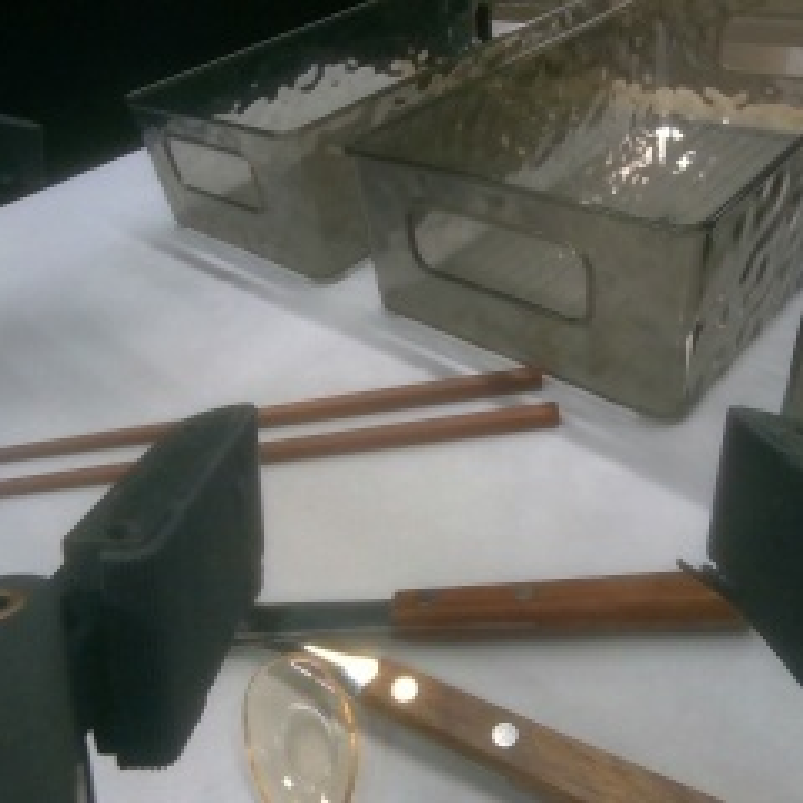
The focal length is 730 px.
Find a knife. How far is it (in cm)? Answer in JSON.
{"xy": [553, 764], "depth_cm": 16.3}
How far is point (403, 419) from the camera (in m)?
0.278
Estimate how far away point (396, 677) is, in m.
0.183
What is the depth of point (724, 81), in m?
0.426
